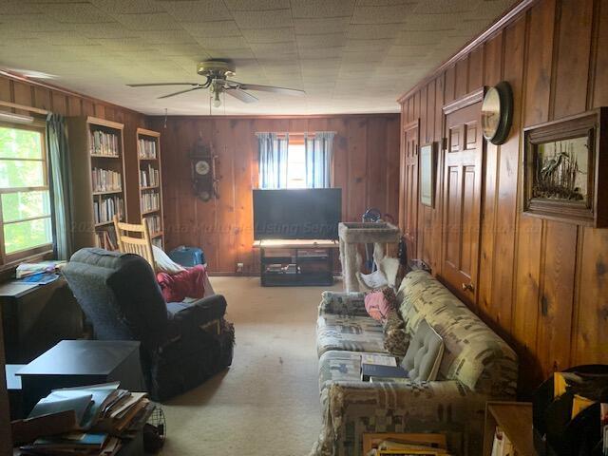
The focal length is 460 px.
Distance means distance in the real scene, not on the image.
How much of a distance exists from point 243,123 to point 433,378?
4884 mm

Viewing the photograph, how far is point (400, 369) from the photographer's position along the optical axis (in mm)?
2471

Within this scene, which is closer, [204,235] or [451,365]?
[451,365]

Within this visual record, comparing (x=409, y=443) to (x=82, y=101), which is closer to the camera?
(x=409, y=443)

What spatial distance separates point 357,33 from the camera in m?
2.50

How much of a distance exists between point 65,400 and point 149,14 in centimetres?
175

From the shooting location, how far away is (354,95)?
15.1 ft

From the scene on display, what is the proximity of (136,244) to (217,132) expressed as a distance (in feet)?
8.27

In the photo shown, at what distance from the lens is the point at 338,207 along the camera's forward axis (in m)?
6.16

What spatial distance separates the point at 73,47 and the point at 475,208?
100 inches

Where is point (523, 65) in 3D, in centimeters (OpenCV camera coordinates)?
(99, -73, 207)

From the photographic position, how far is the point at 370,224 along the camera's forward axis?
481 cm

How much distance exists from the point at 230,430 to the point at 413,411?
1.27 metres

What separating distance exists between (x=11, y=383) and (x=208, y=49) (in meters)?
2.12

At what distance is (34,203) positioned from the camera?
402cm

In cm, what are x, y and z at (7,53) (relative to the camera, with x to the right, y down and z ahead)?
(-186, -109, 290)

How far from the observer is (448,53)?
2953mm

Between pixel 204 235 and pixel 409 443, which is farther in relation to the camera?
pixel 204 235

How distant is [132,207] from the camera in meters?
5.33

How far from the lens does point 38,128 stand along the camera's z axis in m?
3.98

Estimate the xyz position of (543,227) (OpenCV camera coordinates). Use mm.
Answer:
(975, -2, 1876)

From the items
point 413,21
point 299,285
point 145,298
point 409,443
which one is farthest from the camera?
point 299,285

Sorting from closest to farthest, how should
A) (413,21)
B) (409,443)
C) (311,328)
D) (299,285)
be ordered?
1. (409,443)
2. (413,21)
3. (311,328)
4. (299,285)
